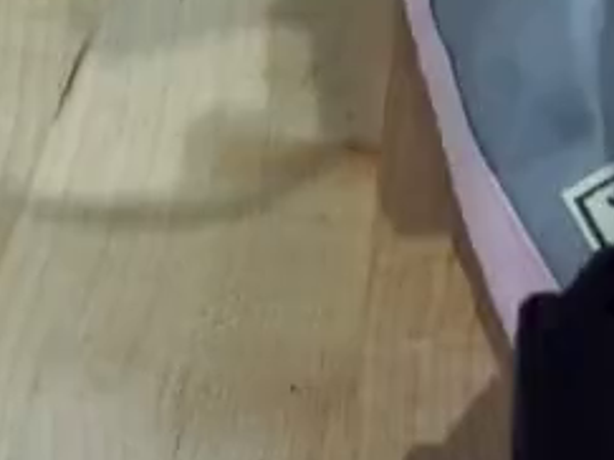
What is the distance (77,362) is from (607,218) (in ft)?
0.429

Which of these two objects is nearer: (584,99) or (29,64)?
(584,99)

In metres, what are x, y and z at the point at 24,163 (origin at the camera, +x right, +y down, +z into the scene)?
(-0.074, -0.018, 0.266)

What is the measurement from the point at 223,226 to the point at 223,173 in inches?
0.69

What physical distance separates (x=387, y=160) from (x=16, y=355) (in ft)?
0.361

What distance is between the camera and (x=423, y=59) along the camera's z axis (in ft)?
0.905

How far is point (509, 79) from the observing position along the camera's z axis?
23.2 cm

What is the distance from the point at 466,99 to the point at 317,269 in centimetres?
6.1

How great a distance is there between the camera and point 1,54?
28.6 cm

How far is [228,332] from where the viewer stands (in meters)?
0.243

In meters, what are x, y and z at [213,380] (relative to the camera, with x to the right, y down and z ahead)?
(-0.022, 0.036, 0.236)

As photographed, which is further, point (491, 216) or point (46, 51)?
point (46, 51)

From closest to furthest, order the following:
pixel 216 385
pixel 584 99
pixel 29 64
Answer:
pixel 584 99, pixel 216 385, pixel 29 64

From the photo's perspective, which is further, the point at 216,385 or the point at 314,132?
the point at 314,132

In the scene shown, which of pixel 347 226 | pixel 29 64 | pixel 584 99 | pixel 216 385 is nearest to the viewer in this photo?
pixel 584 99

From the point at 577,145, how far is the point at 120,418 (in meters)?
0.126

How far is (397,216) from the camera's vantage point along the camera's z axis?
26.5 centimetres

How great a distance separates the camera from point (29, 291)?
246 mm

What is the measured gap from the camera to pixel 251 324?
0.802 ft

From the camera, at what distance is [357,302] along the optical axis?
24.9cm

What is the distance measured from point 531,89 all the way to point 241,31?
11.0 centimetres

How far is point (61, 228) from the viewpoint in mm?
257

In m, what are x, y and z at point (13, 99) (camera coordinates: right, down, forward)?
(-0.080, -0.037, 0.277)
